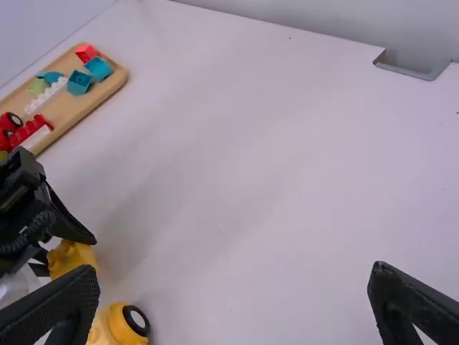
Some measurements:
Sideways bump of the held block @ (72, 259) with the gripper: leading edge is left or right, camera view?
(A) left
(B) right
(A)
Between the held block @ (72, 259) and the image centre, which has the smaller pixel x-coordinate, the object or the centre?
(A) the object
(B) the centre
(A)
